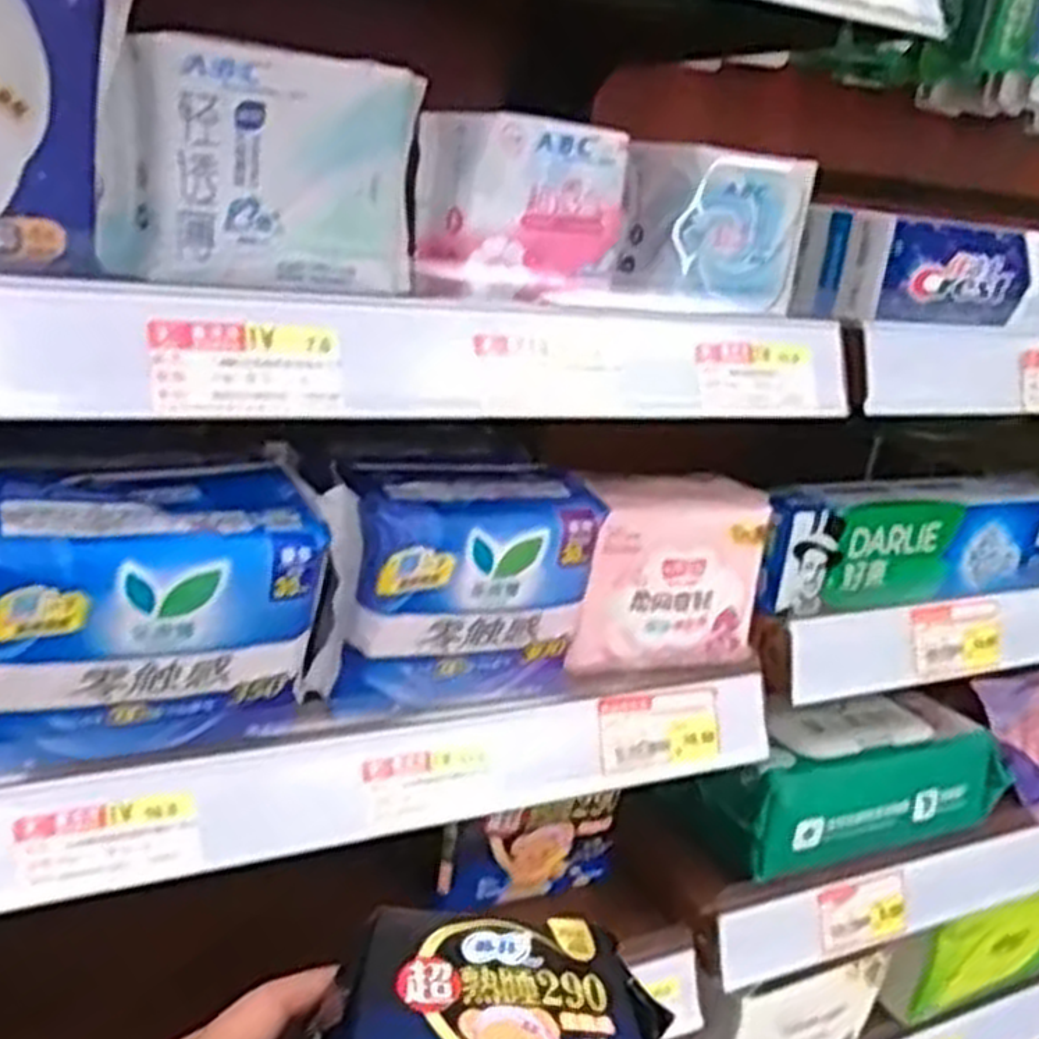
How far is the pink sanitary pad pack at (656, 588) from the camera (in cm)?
54.3
